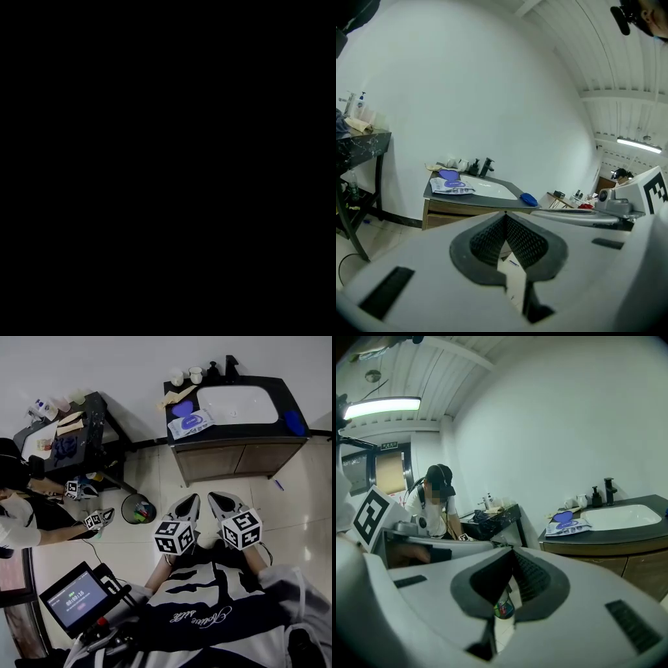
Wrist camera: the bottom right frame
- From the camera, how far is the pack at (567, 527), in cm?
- approx. 37.5 cm
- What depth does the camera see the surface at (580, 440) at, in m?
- approx. 0.502 m
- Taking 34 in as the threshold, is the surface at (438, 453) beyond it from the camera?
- yes
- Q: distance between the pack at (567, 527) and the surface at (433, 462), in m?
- approx. 2.192 m
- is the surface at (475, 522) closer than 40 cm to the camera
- no
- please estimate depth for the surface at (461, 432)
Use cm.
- approx. 141.9 cm
